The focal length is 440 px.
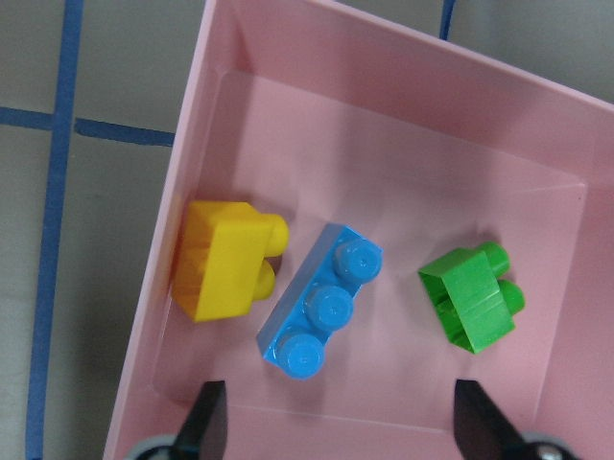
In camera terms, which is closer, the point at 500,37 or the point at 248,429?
the point at 248,429

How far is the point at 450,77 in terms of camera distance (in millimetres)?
238

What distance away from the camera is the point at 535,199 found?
35.1cm

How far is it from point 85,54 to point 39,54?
25mm

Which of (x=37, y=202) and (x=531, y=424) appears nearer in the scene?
(x=37, y=202)

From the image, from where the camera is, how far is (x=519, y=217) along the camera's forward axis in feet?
1.14

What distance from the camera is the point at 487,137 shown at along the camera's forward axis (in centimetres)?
31.8

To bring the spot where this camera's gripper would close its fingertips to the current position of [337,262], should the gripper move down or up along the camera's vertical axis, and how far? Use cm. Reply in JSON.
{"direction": "up", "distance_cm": 4.0}

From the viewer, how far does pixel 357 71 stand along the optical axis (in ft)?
0.83

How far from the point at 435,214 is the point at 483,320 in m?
0.08

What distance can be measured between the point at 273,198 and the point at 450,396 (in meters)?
0.20

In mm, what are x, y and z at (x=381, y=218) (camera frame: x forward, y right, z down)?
(320, 52, -9)

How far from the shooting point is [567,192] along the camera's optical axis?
1.176ft

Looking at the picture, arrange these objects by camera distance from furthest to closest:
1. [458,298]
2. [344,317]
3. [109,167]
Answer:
[458,298], [109,167], [344,317]

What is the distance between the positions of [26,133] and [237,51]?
0.14m

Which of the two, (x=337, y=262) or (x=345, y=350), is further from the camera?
(x=345, y=350)

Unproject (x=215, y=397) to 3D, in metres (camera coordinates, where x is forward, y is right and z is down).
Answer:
(0.143, -0.030, 0.053)

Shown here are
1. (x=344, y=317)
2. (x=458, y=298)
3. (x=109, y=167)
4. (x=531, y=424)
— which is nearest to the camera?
(x=344, y=317)

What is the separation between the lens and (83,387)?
281 mm

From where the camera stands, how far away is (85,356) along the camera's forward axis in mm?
280

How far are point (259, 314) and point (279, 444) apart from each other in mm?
81

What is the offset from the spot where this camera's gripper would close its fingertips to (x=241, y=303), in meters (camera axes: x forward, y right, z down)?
(0.088, -0.051, -0.017)

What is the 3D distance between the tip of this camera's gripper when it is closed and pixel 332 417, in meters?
0.18

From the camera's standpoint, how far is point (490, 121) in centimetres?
28.6

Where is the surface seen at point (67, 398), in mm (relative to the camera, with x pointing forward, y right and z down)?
(279, -152, 105)

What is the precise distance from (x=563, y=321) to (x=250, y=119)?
0.29 metres

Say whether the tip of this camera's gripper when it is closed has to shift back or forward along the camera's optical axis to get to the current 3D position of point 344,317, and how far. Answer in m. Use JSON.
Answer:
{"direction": "forward", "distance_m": 0.094}
